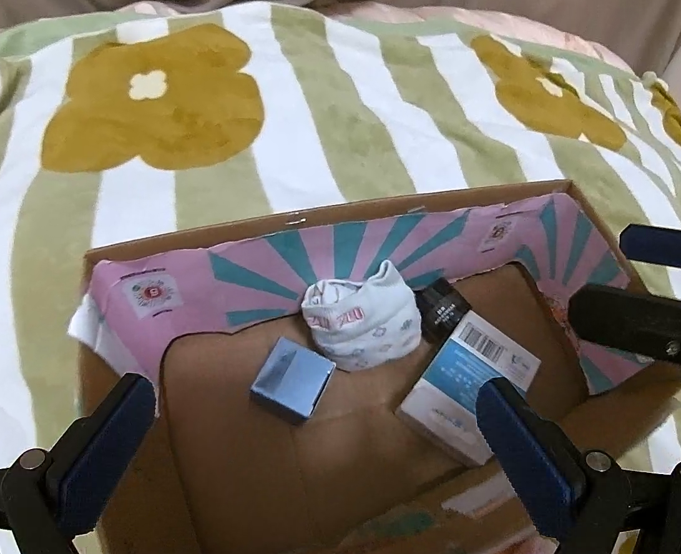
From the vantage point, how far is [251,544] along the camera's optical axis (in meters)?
0.18

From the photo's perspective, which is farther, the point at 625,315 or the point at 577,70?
the point at 577,70

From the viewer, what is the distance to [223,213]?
276 mm

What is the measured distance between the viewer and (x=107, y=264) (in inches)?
6.39

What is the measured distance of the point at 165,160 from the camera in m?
0.30

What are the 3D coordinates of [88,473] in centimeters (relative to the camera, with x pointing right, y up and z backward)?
(-5.5, -4.4, -6.4)

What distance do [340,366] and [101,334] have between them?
0.467 ft

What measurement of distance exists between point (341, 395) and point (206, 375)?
8.7 centimetres

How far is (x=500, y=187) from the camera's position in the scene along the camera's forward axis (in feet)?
0.71

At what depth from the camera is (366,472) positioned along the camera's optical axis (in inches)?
8.39

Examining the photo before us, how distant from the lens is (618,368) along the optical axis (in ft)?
0.70

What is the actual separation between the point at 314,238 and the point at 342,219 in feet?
0.06

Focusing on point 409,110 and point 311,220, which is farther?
point 409,110

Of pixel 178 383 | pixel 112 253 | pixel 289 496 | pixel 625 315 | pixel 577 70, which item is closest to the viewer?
pixel 625 315

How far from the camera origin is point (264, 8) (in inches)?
16.66

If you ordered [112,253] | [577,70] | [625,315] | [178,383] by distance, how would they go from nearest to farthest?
1. [625,315]
2. [112,253]
3. [178,383]
4. [577,70]

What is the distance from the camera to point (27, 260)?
0.22 meters

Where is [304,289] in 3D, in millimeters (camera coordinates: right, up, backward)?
(-22, -7, -231)

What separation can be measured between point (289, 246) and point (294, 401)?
83mm

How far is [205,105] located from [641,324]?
384 millimetres

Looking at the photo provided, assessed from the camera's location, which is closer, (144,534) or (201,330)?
(144,534)

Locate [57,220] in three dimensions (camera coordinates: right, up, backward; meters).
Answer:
(-0.218, 0.043, -0.238)

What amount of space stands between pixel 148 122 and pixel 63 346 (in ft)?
0.75
